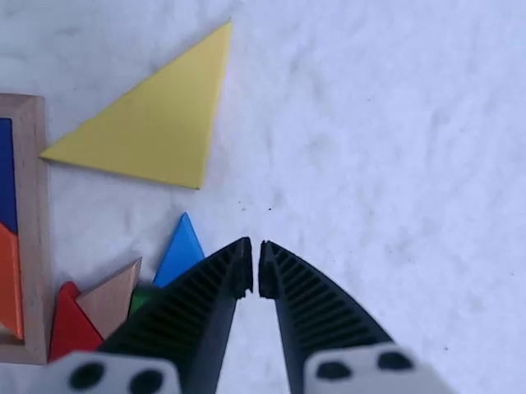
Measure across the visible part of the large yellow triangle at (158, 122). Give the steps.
Real span: about 4.7 cm
Opposite edges: (134, 87), (202, 183)
Apparent span = sqrt((202 - 134)^2 + (183 - 87)^2) = 118 px
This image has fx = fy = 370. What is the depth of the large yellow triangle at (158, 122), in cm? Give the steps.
Distance = focal length * real span / apparent span = 370 * 4.7 / 118 = 14.7 cm
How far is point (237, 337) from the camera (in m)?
0.178
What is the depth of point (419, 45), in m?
0.155
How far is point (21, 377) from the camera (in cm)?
18.3
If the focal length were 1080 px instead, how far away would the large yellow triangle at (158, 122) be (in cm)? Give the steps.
Distance = focal length * real span / apparent span = 1080 * 4.7 / 118 = 43.0 cm
